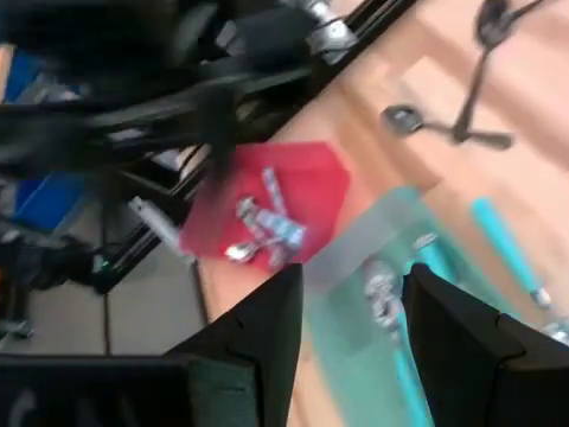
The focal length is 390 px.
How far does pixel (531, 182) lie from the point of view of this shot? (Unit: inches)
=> The estimated depth of pixel (531, 182) from the camera is 15 inches.
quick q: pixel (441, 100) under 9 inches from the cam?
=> no
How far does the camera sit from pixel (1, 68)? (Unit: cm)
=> From the lens, pixel (1, 68) is about 193 centimetres away.
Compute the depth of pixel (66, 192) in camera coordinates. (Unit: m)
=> In camera coordinates, pixel (66, 192) has a depth of 2.26 metres.
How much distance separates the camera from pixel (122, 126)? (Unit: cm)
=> The depth of pixel (122, 126) is 20 centimetres.
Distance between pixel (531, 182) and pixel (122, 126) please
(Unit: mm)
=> Going straight from pixel (531, 182) to pixel (122, 126) covers 384 millimetres.
